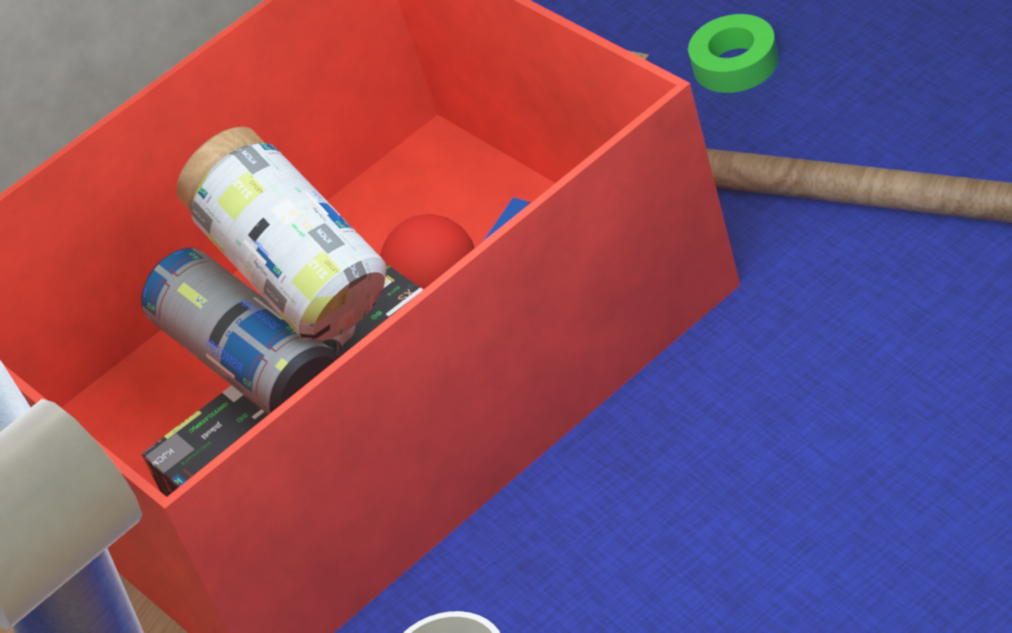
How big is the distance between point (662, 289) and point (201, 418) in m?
0.290

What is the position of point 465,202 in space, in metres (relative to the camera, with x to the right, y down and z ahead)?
(-0.027, -0.076, 1.759)

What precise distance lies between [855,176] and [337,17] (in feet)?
1.177

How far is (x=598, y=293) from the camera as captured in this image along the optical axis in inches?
61.30

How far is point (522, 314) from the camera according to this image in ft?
4.985

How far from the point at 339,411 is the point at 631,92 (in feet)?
0.936

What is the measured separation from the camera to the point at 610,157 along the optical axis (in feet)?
4.960

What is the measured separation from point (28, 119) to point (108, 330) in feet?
1.790

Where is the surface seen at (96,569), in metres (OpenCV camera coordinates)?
(-0.159, 0.098, 1.015)

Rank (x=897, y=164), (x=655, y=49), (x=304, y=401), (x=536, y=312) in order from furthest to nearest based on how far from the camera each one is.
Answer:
(x=655, y=49), (x=897, y=164), (x=536, y=312), (x=304, y=401)

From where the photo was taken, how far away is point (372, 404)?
1.466 m

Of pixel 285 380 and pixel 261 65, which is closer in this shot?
pixel 285 380

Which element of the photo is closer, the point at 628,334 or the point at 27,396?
the point at 27,396

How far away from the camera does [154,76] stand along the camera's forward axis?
2270mm

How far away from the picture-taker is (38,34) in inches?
85.64

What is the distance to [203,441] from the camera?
5.107 feet

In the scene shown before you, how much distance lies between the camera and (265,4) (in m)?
1.685
